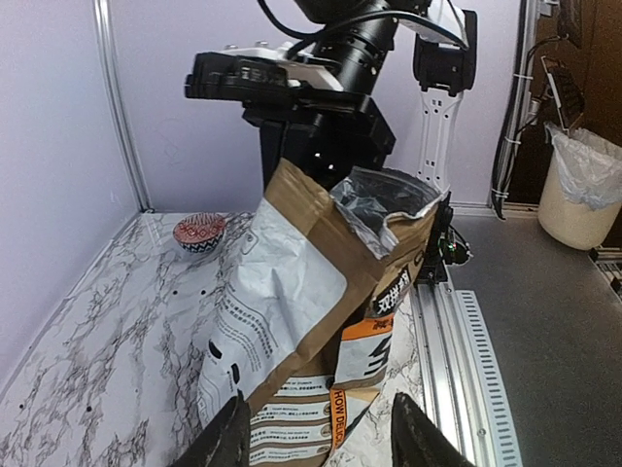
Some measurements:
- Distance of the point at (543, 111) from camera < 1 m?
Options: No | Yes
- Yes
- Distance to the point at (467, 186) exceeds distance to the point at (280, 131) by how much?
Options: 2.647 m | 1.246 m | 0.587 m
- 0.587 m
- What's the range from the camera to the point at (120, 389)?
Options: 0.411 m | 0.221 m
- 0.411 m
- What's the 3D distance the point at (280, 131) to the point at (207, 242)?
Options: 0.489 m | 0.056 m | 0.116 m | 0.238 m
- 0.489 m
